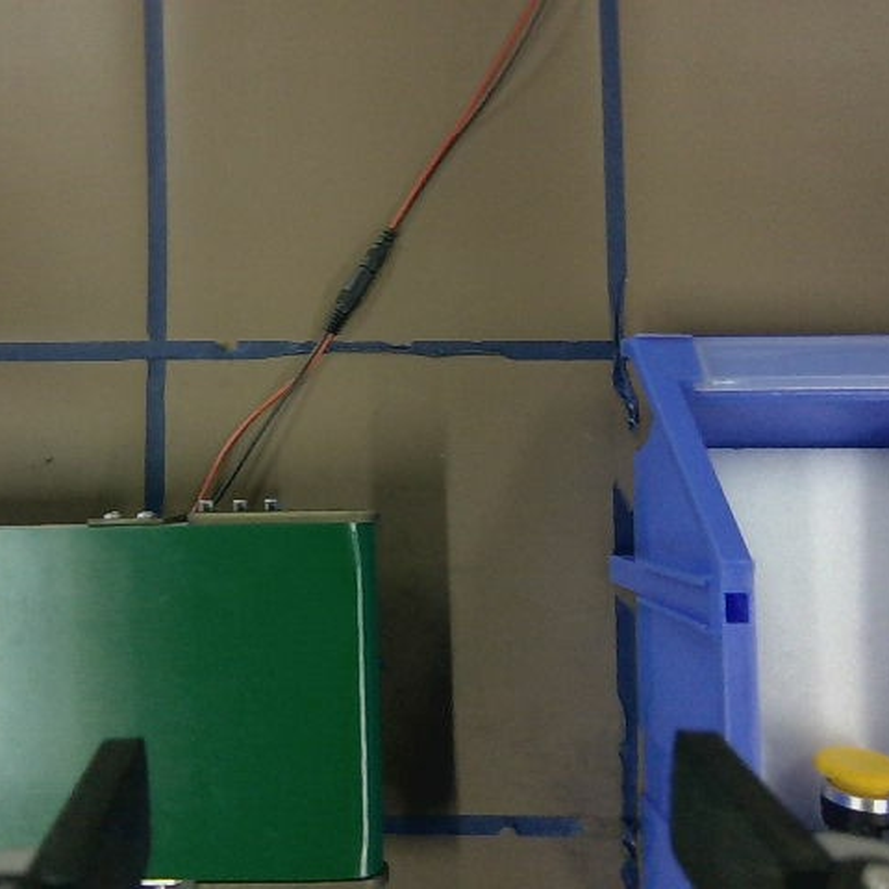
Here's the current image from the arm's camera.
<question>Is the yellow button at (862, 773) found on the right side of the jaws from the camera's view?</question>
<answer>Yes</answer>
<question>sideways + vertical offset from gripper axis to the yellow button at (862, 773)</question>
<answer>Right 8.5 inches, down 4.3 inches</answer>
